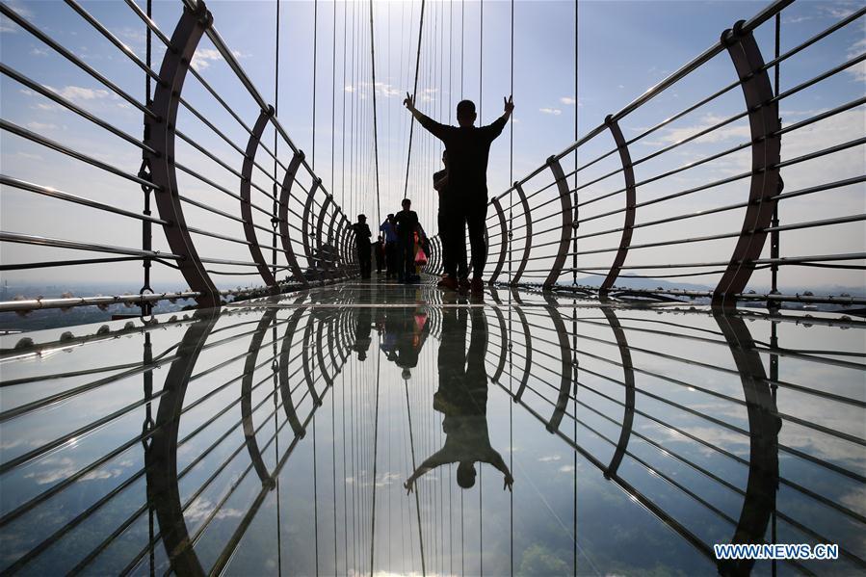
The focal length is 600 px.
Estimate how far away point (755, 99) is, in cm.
312.9
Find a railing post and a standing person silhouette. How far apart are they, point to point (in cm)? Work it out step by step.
Railing post: at (759, 161), depth ≈ 313.1 cm
Standing person silhouette: at (468, 170), depth ≈ 486.3 cm
Gap across the image ≈ 145.7 cm
Depth gap = 486.3 - 313.1 = 173.2 cm
Straight-line distance = √(gap across the image² + depth gap²) = √(145.7² + 173.2²) = 226.3 cm
